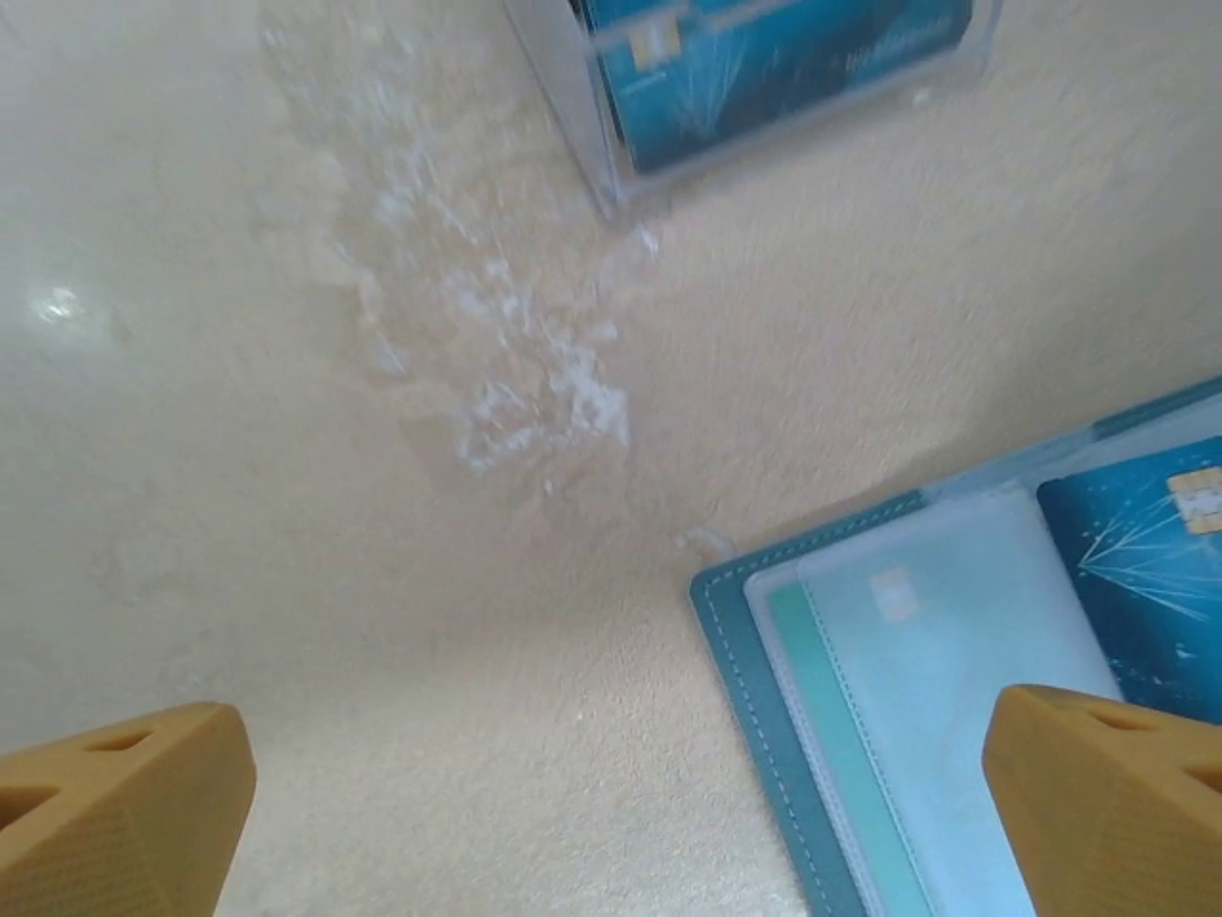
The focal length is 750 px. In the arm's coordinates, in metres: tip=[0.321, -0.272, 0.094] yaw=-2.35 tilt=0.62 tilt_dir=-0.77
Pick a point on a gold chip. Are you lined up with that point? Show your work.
Gold chip: at (1200, 501)
Where the gripper would land if lowered straight down: (611, 658)
Offset right in the picture ≈ 0.120 m
Offset up in the picture ≈ 0.034 m
Picture right, in the arm's axes = (cos(yaw), sin(yaw)) = (cos(-2.35), sin(-2.35)) = (-0.703, -0.711)
Picture up, in the arm's axes = (-sin(yaw), cos(yaw)) = (0.711, -0.703)
Move = offset right · picture right + offset up · picture up = 0.120 · (-0.703, -0.711) + 0.034 · (0.711, -0.703) = (-0.060, -0.109) m
Target = tip + move = (0.321, -0.272) + (-0.060, -0.109) = (0.261, -0.381) m
Length of the move = √((-0.060)² + (-0.109)²) = 0.124 m
Lined up (within 0.02 m)? 0.124 ≥ 0.02, so no
